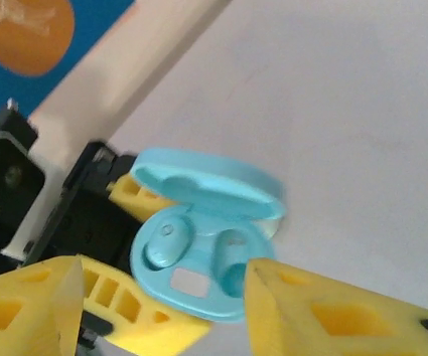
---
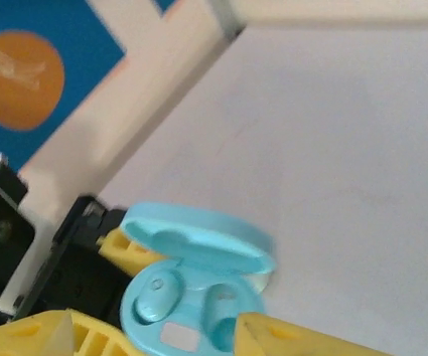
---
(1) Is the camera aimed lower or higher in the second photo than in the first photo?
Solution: higher
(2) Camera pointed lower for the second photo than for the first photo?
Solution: no
